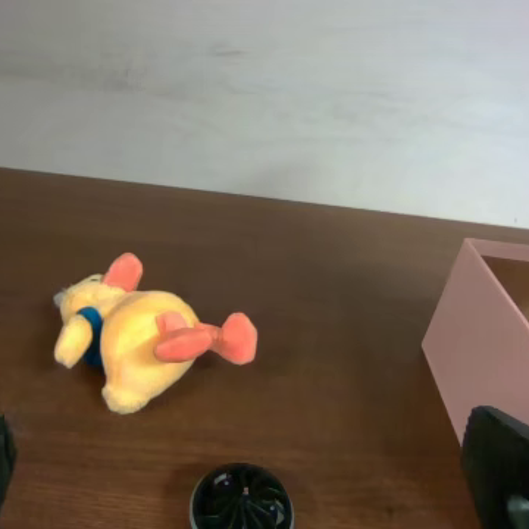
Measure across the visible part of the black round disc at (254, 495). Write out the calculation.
Physical span ≈ 4.8 cm
Edges: (193, 495), (287, 495)
Span in the image = 287 - 193 = 94 px
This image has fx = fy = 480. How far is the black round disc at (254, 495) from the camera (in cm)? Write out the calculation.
Depth = focal length · physical span / span in the image = 480 · 4.8 / 94 = 24.5 cm
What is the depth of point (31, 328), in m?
0.361
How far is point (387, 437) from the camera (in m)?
0.310
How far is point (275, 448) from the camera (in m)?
0.293
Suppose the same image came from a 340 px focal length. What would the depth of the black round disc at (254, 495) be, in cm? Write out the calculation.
Depth = focal length · physical span / span in the image = 340 · 4.8 / 94 = 17.4 cm
